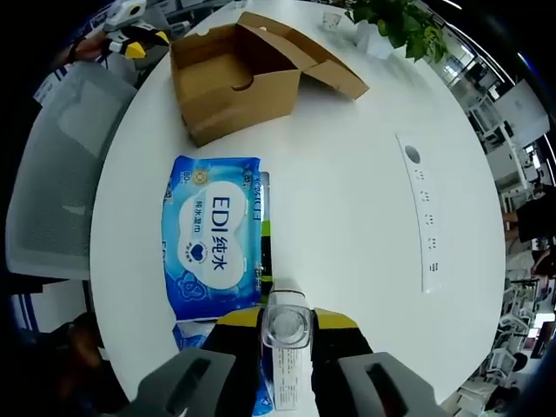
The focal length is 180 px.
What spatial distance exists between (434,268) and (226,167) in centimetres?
35.5

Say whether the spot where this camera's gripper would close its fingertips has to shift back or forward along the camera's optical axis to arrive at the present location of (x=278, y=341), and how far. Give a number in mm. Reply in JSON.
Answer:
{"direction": "back", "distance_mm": 43}

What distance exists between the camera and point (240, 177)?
0.185m

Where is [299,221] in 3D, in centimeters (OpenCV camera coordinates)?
(1.6, -0.2, 22.3)

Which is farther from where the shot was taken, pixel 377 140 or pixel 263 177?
pixel 377 140

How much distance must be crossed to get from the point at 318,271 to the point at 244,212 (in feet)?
0.365

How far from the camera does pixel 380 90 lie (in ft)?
1.004

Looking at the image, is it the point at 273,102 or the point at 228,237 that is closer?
the point at 228,237

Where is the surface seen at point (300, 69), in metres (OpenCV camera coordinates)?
(0.017, -0.188, 0.167)

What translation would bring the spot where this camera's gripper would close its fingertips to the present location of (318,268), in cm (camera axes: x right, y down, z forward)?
(2.8, 0.0, 8.7)

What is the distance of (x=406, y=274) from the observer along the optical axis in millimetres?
227

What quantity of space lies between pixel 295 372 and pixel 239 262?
0.124 meters

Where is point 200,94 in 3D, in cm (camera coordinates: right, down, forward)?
(-9.2, -13.7, 14.4)

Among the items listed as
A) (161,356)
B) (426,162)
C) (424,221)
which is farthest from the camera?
(426,162)

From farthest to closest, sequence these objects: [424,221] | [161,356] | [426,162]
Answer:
[426,162] > [424,221] > [161,356]

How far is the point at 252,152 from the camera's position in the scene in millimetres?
234

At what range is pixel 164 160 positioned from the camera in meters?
0.217

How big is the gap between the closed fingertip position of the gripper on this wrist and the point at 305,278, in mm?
84

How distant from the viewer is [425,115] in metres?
0.317

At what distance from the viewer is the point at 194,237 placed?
16.9 cm

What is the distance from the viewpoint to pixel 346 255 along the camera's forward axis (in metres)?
0.221

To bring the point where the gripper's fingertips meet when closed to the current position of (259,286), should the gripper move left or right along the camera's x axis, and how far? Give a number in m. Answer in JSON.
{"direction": "left", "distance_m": 0.038}

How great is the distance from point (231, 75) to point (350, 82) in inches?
8.83

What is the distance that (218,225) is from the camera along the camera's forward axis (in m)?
0.174

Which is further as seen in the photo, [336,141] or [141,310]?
[336,141]

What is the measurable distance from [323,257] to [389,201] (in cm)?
13.5

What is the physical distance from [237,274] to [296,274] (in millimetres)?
72
